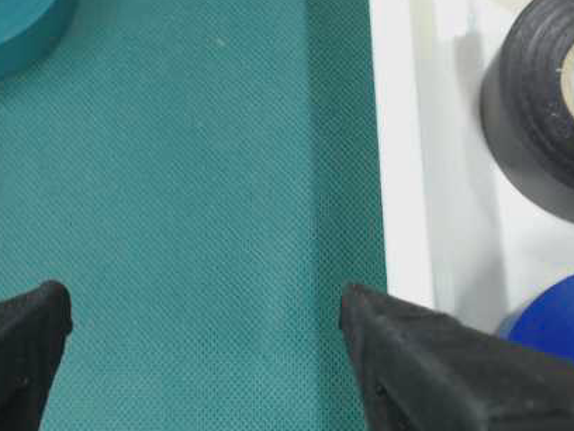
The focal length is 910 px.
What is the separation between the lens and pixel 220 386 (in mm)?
243

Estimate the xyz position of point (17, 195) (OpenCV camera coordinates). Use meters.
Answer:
(-0.076, -0.006, 0.255)

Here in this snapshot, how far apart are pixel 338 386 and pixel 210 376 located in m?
0.04

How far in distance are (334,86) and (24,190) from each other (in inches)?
3.72

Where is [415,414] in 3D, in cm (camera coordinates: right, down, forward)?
(1.6, 2.5, 11.5)

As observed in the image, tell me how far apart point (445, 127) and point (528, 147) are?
0.092 ft

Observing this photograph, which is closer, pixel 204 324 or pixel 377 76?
pixel 377 76

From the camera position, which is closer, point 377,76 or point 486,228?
point 377,76

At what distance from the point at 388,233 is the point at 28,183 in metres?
0.11

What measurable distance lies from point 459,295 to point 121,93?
0.11 meters

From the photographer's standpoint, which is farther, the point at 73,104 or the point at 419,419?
the point at 73,104

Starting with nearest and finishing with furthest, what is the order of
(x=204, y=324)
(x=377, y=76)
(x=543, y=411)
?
(x=543, y=411) → (x=377, y=76) → (x=204, y=324)

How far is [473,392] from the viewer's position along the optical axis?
0.10 meters

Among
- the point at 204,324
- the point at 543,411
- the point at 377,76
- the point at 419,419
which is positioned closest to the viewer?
the point at 543,411

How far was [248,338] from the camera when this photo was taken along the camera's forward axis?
0.25 metres

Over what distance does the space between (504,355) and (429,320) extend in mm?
18

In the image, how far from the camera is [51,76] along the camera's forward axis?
0.876ft

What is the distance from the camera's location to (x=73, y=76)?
0.878 feet

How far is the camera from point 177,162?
0.26 metres

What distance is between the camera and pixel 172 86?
26.9 centimetres

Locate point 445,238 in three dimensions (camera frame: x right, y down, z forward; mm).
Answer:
(44, 7, 258)

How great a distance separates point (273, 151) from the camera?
0.870ft

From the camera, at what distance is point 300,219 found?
259mm
